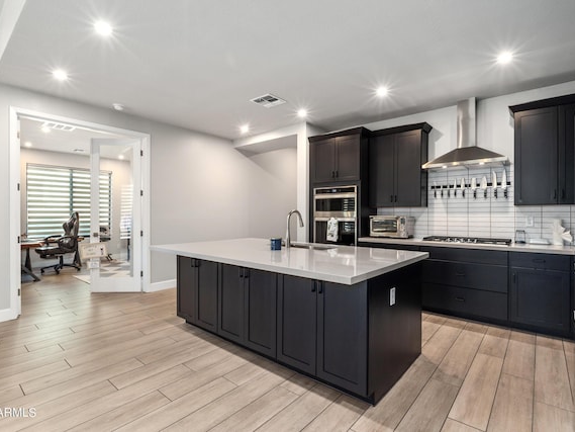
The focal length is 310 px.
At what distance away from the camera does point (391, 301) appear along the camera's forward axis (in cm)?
216

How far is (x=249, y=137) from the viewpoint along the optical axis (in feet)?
18.9

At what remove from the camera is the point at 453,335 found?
310 centimetres

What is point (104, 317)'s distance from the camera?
11.8 feet

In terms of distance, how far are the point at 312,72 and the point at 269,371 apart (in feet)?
9.13

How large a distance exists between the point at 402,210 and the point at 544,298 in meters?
1.95

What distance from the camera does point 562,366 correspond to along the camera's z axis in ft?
8.07

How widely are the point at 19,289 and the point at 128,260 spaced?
1.38m

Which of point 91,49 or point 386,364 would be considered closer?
point 386,364

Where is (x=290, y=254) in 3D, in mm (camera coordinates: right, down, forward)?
(26, 323, 2635)

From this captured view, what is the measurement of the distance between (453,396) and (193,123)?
4.73m

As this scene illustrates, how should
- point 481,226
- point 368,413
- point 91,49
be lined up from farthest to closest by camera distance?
1. point 481,226
2. point 91,49
3. point 368,413

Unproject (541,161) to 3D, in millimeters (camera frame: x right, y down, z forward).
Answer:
(2710, -583, 3354)

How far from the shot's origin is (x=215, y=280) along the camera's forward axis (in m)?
2.91

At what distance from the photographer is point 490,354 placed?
268 cm

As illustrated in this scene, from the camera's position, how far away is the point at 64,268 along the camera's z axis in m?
6.70

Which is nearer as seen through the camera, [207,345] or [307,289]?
[307,289]

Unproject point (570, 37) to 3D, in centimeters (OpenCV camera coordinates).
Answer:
(228, -143, 253)

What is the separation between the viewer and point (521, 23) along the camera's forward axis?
7.70ft

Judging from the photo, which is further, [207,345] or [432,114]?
[432,114]

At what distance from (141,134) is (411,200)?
4.04m

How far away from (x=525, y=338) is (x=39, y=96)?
233 inches

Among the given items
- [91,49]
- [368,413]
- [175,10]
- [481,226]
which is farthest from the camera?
[481,226]
